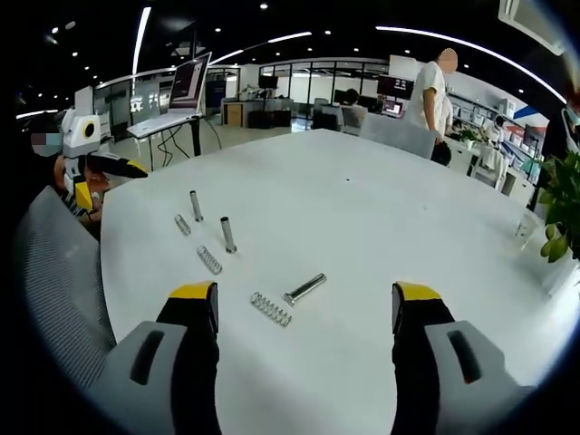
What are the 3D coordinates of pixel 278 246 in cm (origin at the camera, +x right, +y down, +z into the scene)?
(-2.8, 6.1, 30.0)

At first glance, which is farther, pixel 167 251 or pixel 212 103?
pixel 212 103

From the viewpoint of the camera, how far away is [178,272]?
8.97 inches

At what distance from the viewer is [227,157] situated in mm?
665

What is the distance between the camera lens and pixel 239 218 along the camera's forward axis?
35.7 cm

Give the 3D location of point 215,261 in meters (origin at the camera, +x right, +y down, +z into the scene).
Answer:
(-0.118, 0.078, 0.254)

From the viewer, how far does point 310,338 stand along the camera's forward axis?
171 mm

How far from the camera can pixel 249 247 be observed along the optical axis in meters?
0.291

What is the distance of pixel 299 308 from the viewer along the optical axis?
20.5 cm

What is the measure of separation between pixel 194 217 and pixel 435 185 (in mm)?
794

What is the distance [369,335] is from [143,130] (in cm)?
84.9

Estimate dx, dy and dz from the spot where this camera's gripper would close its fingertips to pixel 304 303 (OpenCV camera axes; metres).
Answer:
(0.006, 0.054, 0.087)

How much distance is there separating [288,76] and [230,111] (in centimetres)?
210.7

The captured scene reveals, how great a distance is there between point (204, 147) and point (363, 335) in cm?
317.7

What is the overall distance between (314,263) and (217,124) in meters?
5.336

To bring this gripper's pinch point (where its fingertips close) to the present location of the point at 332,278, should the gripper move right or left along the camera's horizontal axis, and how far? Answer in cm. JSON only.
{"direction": "right", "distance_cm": 4.5}

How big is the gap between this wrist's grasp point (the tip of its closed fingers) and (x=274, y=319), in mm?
96

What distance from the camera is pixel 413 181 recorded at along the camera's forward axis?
59.5cm

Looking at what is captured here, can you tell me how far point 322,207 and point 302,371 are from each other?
1.079ft

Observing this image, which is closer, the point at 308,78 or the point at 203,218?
the point at 203,218

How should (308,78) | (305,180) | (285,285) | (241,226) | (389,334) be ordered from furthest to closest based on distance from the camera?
1. (308,78)
2. (305,180)
3. (241,226)
4. (285,285)
5. (389,334)

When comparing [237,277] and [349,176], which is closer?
[237,277]

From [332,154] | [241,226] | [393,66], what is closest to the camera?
[241,226]

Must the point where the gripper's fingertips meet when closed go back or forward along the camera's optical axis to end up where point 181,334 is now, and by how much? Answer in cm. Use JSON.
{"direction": "back", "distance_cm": 8.1}

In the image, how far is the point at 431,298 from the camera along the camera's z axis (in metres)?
0.060

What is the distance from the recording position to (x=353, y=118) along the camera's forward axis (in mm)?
2051

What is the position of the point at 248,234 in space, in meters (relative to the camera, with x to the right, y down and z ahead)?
(-0.082, 0.045, 0.319)
